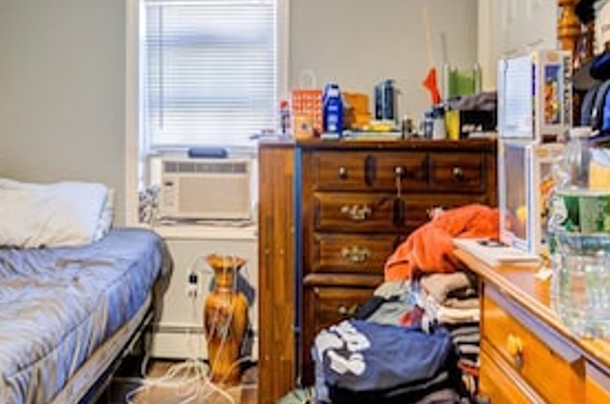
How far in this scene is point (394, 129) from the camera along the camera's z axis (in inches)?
104

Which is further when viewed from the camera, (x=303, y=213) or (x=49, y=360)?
(x=303, y=213)

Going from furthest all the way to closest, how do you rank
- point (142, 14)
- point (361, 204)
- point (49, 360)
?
point (142, 14)
point (361, 204)
point (49, 360)

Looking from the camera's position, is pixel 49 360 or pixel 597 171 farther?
pixel 49 360

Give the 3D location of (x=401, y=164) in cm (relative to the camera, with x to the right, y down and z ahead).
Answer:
(38, -17, 234)

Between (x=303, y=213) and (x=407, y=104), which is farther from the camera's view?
(x=407, y=104)

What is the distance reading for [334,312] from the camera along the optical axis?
2.41m

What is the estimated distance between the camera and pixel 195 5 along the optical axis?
293 cm

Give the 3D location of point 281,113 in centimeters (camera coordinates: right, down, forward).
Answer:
(-13, -46, 275)

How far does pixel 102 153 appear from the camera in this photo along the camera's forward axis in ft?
9.86

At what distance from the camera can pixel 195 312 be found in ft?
9.96

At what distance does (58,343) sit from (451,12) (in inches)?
95.7

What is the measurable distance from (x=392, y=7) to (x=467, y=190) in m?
1.14

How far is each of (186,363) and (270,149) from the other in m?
1.35

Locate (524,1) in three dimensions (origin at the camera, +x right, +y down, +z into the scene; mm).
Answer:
(921, -874, 2383)

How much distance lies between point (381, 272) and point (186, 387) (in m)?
1.15

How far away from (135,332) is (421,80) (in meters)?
1.92

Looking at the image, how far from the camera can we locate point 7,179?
2.92 m

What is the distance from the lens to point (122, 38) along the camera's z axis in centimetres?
291

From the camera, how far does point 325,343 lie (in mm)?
1431

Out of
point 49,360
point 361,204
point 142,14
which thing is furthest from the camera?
point 142,14

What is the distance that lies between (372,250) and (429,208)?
293 millimetres

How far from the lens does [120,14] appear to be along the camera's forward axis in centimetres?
289
